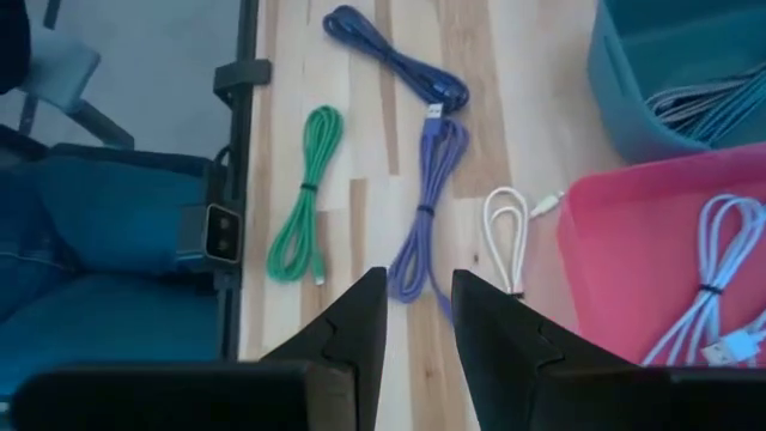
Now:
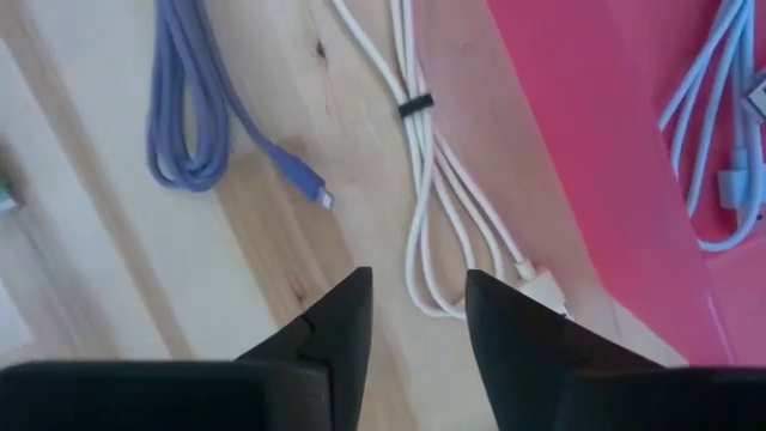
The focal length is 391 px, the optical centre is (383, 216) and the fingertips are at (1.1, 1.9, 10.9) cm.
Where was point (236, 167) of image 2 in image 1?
[422, 298]
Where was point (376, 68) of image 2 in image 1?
[500, 273]
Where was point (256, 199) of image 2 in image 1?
[425, 315]
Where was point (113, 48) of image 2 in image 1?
[389, 232]
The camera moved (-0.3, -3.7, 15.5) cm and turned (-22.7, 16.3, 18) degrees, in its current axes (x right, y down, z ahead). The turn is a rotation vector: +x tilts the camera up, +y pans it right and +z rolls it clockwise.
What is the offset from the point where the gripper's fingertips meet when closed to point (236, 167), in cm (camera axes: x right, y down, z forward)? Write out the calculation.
Same point in image 1: (422, 298)
Lens distortion: small
Corrected for the turn = (422, 298) rotated by (22.7, -16.3, -18) degrees = (309, 144)
Disparity in x = 309 - 236 = 73 px
Pixels from centre = 309 - 383 = -74 px
Depth = (focal length · move right - pixels from centre · move ahead) / disparity = (391 · (-0.3) - (-74) · 15.5) / 73 = (-117.3 - (-1147)) / 73 = 1029.7 / 73 = 14.1 cm
Right of the camera = (x - centre x) · depth / focal length = (236 - 383) · 14.1 / 391 = -5.3 cm
Down from the camera = (y - centre y) · depth / focal length = (167 - 216) · 14.1 / 391 = -1.8 cm
From the fingertips = (right, down, depth) - fingertips = (-5.3, -1.8, 14.1) - (1.1, 1.9, 10.9) = (-6.4, -3.7, 3.2) cm
If I closed now, would that point be between the fingertips? no
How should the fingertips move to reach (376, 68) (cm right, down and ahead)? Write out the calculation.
Same point in image 1: (500, 273)
Lens distortion: small
Corrected for the turn = (500, 273) rotated by (22.7, -16.3, -18) degrees = (375, 96)
Disparity in y = 96 - 68 = 28 px
Pixels from centre = 96 - 216 = -120 px
Depth = (focal length · move down - pixels from centre · move ahead) / disparity = (391 · (-3.7) - (-120) · 15.5) / 28 = (-1446.7 - (-1860)) / 28 = 413.3 / 28 = 14.8 cm
Right of the camera = (x - centre x) · depth / focal length = (376 - 383) · 14.8 / 391 = -0.3 cm
Down from the camera = (y - centre y) · depth / focal length = (68 - 216) · 14.8 / 391 = -5.6 cm
From the fingertips = (right, down, depth) - fingertips = (-0.3, -5.6, 14.8) - (1.1, 1.9, 10.9) = (-1.4, -7.5, 3.9) cm
If I closed now, would that point be between the fingertips? no
